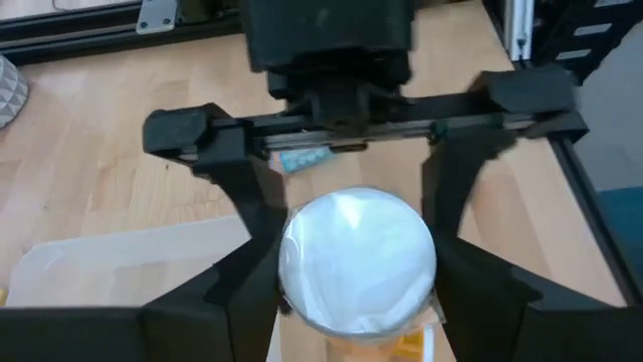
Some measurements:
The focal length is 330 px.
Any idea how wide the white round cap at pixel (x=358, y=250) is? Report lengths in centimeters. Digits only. 4.4
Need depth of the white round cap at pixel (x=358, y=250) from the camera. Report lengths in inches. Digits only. 3.5
